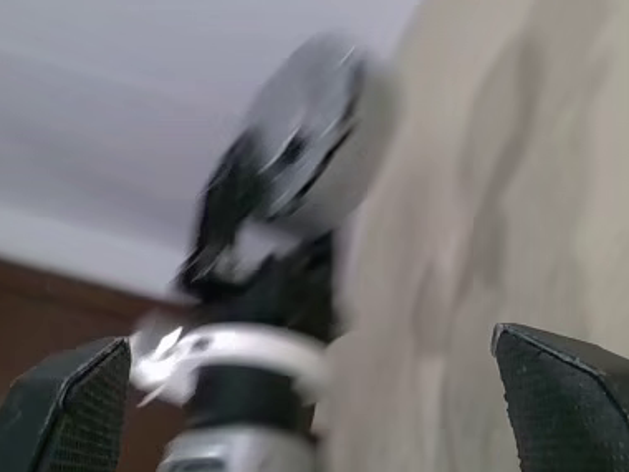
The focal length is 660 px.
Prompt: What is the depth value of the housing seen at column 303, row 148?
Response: 249 millimeters

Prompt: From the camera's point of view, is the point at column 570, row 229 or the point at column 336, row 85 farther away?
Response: the point at column 570, row 229

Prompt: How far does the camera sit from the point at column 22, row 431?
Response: 65 millimeters

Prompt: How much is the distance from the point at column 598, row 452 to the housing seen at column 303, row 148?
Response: 188 millimeters

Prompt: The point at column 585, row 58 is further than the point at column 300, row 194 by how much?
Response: 71 millimeters

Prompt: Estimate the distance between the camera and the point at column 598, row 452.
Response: 74 millimeters

